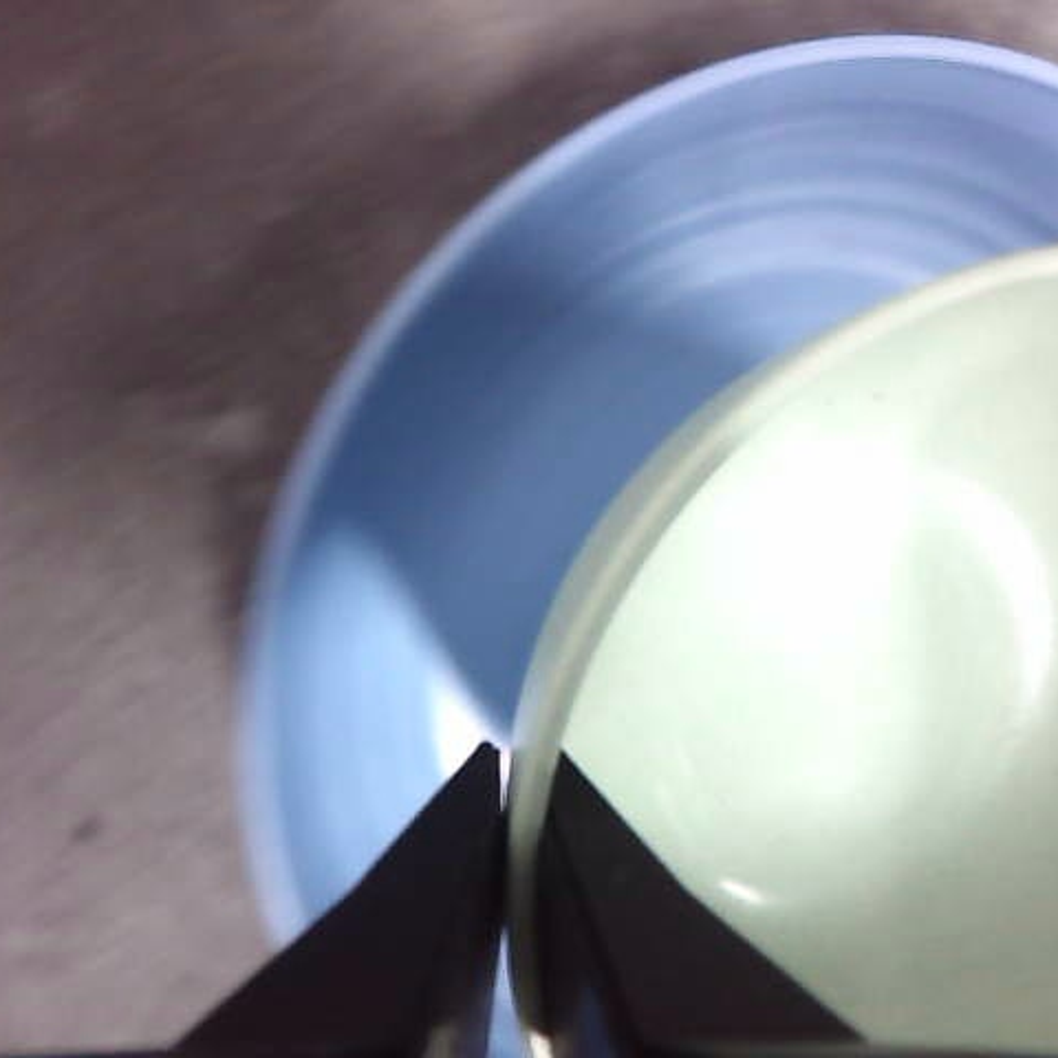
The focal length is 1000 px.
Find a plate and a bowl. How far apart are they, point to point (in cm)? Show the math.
Plate: at (435, 486), depth: about 16.2 cm
Bowl: at (856, 706), depth: about 17.0 cm
Offset in the image plane: about 8.0 cm
Depth offset = 17.0 - 16.2 = 0.8 cm
Total distance = sqrt(offset in the image plane^2 + depth offset^2) = sqrt(8.0^2 + 0.8^2) = 8.0 cm
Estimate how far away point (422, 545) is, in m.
0.163
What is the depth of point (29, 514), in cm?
15.7
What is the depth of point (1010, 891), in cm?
16.6
